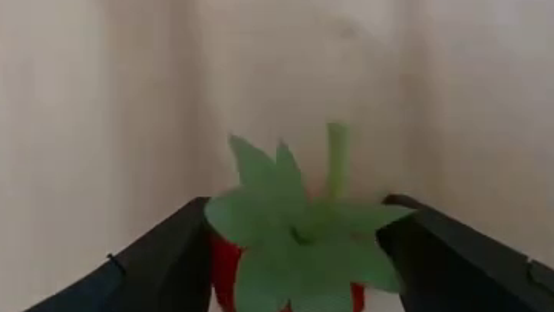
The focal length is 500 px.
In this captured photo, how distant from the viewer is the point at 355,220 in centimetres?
10.6

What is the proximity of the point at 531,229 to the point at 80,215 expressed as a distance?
97mm

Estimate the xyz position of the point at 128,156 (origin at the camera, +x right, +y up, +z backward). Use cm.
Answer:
(-3.3, 0.0, -10.9)

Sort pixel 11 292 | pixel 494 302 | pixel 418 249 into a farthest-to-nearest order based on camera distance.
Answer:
pixel 11 292, pixel 418 249, pixel 494 302

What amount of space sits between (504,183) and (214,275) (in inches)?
2.40

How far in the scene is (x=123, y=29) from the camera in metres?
0.10

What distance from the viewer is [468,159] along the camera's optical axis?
0.333 feet

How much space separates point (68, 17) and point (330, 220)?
71mm

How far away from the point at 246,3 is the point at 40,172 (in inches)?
2.38

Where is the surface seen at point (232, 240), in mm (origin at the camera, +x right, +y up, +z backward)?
(-9, -17, -100)

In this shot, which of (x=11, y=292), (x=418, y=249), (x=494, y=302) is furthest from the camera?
(x=11, y=292)

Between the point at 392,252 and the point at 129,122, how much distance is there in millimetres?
63

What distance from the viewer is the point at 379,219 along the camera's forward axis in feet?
0.34

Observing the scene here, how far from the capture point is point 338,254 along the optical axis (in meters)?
0.10

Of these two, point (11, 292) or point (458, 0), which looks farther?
point (11, 292)

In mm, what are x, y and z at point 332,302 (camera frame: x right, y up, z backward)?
(11, -29, -100)

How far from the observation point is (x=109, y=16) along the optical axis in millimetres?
103

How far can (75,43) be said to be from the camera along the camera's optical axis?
0.345 ft

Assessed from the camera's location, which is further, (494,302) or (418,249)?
(418,249)

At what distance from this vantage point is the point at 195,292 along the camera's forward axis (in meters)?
0.09

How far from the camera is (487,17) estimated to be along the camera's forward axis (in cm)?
9.6

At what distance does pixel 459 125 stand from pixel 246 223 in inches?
1.86

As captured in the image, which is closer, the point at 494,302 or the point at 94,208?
the point at 494,302
